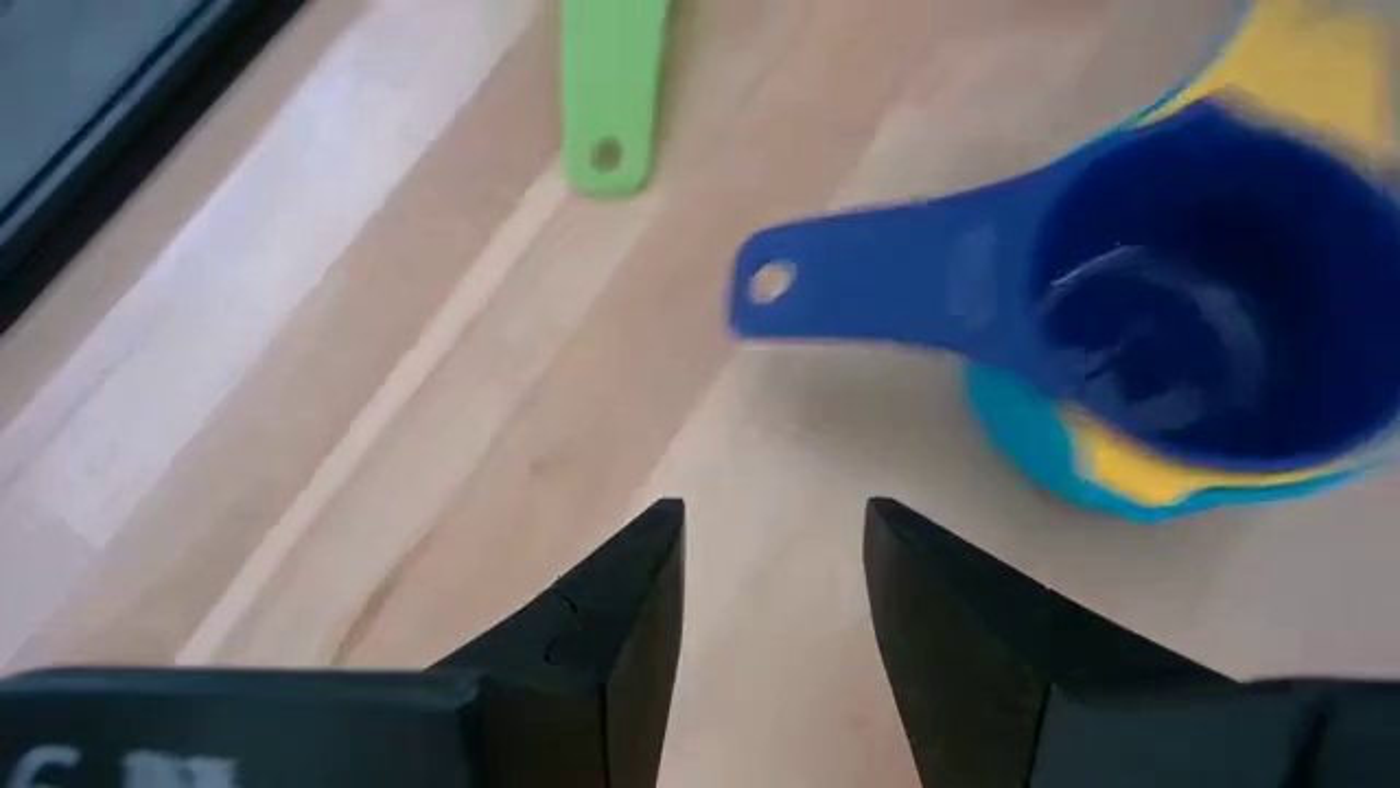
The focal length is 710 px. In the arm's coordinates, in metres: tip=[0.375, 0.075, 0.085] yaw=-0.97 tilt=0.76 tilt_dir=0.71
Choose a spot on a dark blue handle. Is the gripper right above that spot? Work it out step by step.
Dark blue handle: at (862, 250)
Going straight down, the gripper lands at: (778, 600)
Error right in the picture ≈ 0.022 m
Error up in the picture ≈ 0.067 m
Picture right, in the arm's axes = (cos(yaw), sin(yaw)) = (cos(-0.97), sin(-0.97)) = (0.565, -0.825)
Picture up, in the arm's axes = (-sin(yaw), cos(yaw)) = (0.825, 0.565)
Move = error right × picture right + error up × picture up = 0.022 × (0.565, -0.825) + 0.067 × (0.825, 0.565) = (0.068, 0.020) m
Target = tip + move = (0.375, 0.075) + (0.068, 0.020) = (0.443, 0.095) m
Length of the move = √(0.068² + 0.020²) = 0.071 m
Lined up (within 0.02 m)? 0.071 ≥ 0.02, so no
